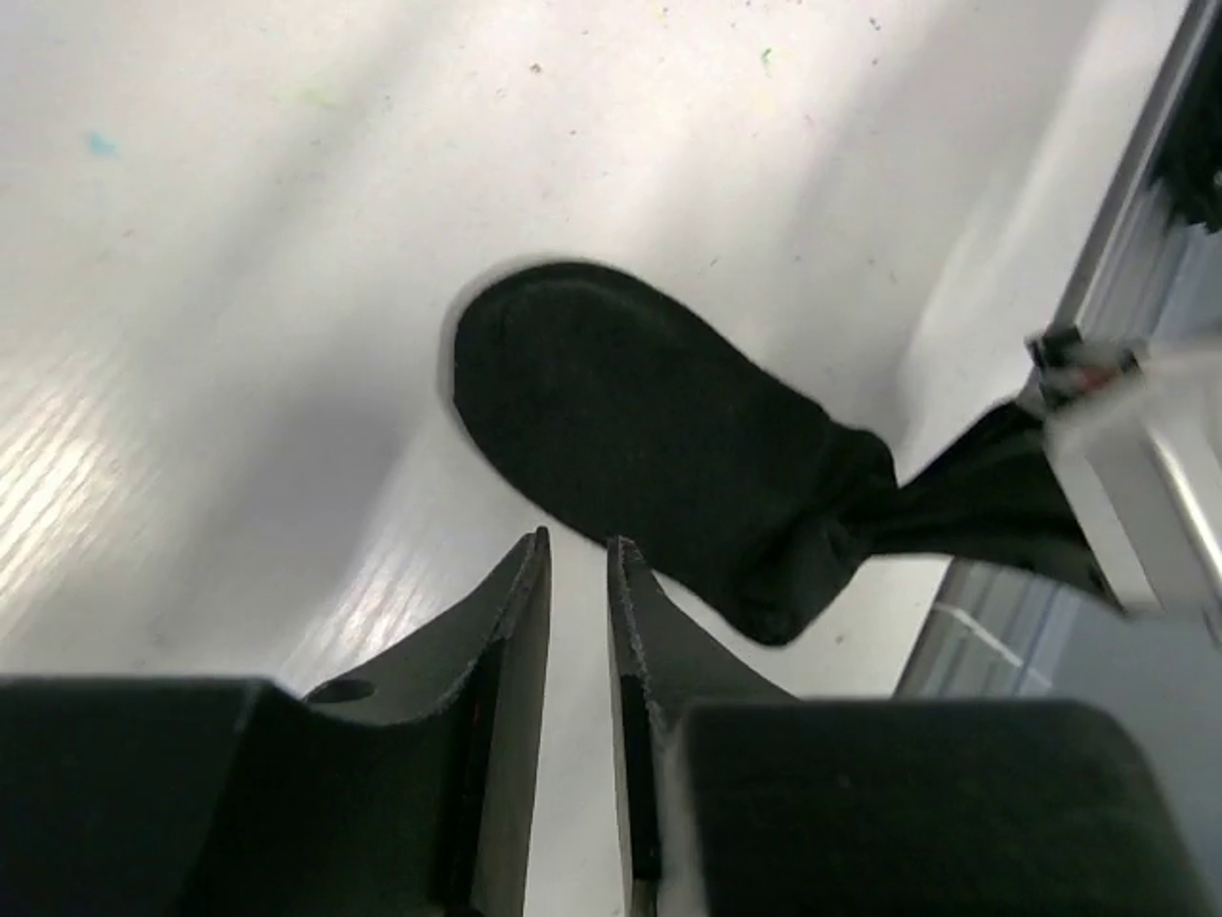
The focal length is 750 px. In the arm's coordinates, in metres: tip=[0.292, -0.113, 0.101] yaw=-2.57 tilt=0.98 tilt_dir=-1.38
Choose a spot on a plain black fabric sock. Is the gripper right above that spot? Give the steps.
Plain black fabric sock: at (625, 419)
Going straight down, the gripper lands at: (442, 517)
Offset right in the image ~ 0.064 m
Offset up in the image ~ 0.033 m
Image right, in the arm's axes = (cos(yaw), sin(yaw)) = (cos(-2.57), sin(-2.57)) = (-0.841, -0.541)
Image up, in the arm's axes = (-sin(yaw), cos(yaw)) = (0.541, -0.841)
Move = offset right * image right + offset up * image up = 0.064 * (-0.841, -0.541) + 0.033 * (0.541, -0.841) = (-0.036, -0.062) m
Goal = tip + move = (0.292, -0.113) + (-0.036, -0.062) = (0.256, -0.175) m
Length of the move = sqrt((-0.036)**2 + (-0.062)**2) = 0.072 m
Lined up (within 0.02 m)? 0.072 >= 0.02, so no
